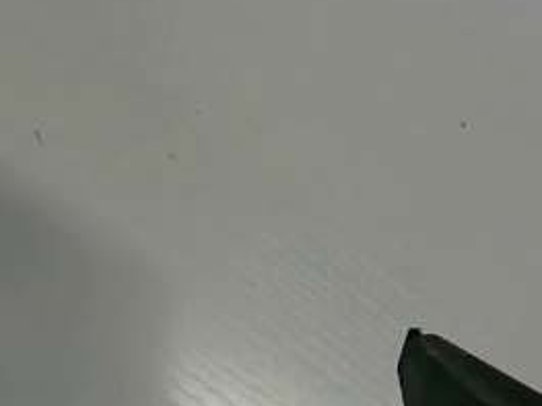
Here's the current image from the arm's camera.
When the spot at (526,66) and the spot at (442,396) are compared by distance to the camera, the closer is the spot at (442,396).
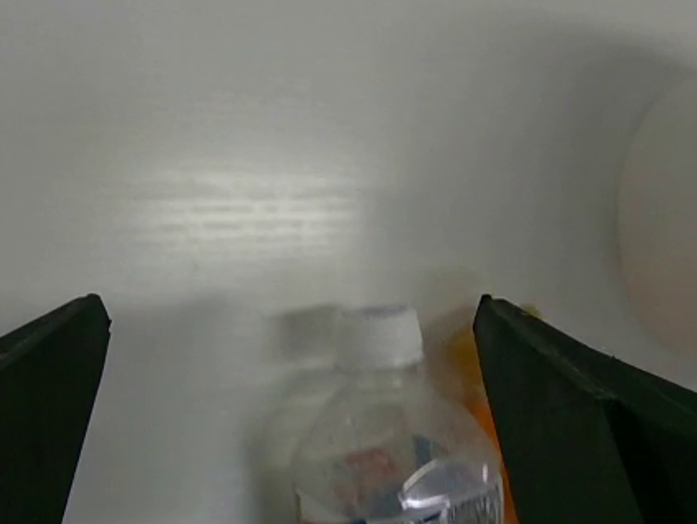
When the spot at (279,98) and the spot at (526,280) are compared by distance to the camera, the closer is the spot at (279,98).
